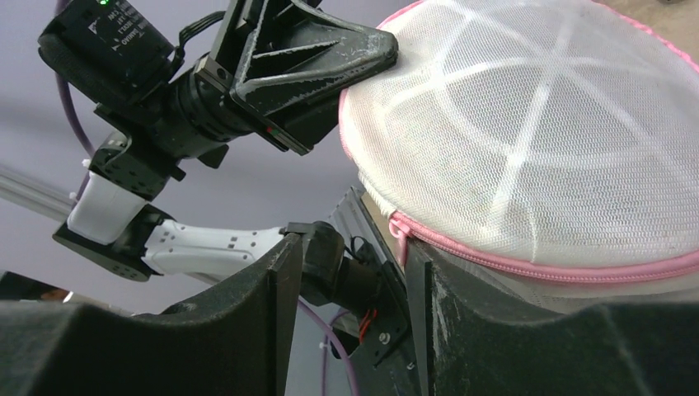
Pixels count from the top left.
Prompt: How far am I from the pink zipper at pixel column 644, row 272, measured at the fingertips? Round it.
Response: 0.10 metres

